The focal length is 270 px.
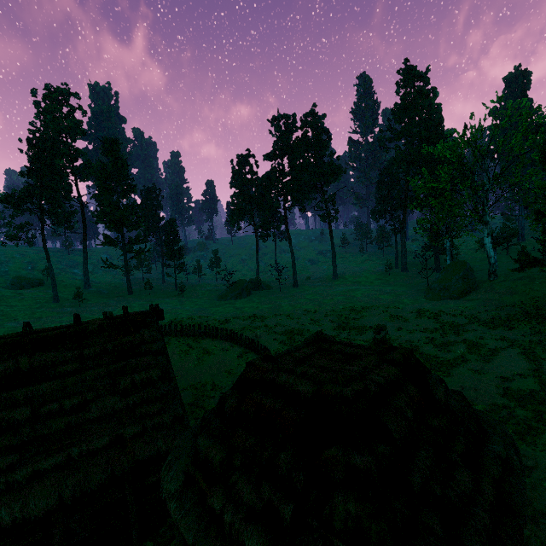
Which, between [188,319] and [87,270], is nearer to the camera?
[188,319]

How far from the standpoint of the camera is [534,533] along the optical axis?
26.7 ft

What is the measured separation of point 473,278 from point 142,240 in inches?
2357

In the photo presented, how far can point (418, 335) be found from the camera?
25.4m

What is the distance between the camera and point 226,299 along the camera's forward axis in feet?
167

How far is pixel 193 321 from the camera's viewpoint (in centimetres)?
3203

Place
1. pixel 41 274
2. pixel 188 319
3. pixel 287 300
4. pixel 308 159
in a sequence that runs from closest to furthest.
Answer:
pixel 188 319, pixel 287 300, pixel 308 159, pixel 41 274

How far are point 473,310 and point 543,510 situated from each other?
87.3 feet

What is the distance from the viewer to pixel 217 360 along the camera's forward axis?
24188 mm

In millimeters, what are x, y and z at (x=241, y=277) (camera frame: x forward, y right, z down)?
(77500, -8840, 1332)

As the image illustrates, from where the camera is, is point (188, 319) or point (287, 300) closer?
point (188, 319)

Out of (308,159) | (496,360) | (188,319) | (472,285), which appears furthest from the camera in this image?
(308,159)

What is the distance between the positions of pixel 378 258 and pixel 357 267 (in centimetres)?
941

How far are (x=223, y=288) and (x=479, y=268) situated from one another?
5434cm

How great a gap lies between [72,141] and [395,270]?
77.9 m

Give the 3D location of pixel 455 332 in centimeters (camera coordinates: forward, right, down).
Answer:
(2495, 1673, 542)

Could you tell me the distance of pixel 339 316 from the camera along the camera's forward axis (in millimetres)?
34125

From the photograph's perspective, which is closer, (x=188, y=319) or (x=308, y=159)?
(x=188, y=319)

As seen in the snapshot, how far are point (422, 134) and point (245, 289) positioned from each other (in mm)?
44994

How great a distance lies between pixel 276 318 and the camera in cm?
3572

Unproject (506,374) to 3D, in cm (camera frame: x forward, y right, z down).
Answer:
(1694, 1448, 627)

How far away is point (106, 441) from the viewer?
967 centimetres

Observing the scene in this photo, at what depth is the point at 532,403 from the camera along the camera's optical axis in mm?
13711
